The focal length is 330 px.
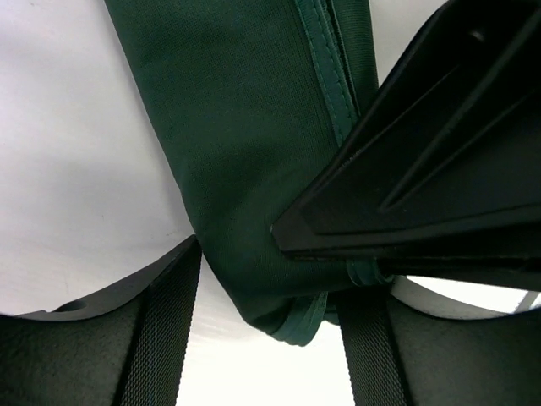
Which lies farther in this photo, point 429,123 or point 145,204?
point 145,204

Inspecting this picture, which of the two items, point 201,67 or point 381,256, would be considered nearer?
point 381,256

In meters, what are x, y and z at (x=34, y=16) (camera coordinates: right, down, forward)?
(-0.084, -0.067, 0.116)

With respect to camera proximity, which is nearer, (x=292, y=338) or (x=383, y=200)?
(x=383, y=200)

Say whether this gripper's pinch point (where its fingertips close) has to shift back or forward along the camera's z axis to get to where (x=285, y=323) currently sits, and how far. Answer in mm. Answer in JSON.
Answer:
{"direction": "back", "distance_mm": 20}

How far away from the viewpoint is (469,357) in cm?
4.7

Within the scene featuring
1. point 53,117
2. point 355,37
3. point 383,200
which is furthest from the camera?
point 53,117

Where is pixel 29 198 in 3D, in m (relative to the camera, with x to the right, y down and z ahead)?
(-0.098, -0.003, 0.133)

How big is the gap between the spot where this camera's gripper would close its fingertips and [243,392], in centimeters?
9.6

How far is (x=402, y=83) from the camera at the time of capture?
0.09 meters

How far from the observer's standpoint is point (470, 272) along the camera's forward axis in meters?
0.07

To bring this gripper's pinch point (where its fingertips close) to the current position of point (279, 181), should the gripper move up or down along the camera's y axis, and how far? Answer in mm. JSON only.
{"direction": "up", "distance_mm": 26}

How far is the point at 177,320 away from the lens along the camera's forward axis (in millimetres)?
97

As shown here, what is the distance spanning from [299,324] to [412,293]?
2.21 inches

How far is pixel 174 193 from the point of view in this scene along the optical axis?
0.14m

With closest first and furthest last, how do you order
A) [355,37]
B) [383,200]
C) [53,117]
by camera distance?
[383,200] < [355,37] < [53,117]

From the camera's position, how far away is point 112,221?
0.14 meters

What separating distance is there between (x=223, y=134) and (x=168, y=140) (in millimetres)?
23

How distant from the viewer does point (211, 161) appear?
11.9 cm

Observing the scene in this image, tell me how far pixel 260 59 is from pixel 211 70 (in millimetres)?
18

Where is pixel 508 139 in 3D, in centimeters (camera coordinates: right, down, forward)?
(4.8, -1.3, 6.6)

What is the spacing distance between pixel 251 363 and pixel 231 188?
0.364 feet

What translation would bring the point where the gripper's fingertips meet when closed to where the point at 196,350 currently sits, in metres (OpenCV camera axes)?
(-0.035, 0.057, 0.022)

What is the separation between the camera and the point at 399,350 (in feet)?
0.22

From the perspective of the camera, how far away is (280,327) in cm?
13.1
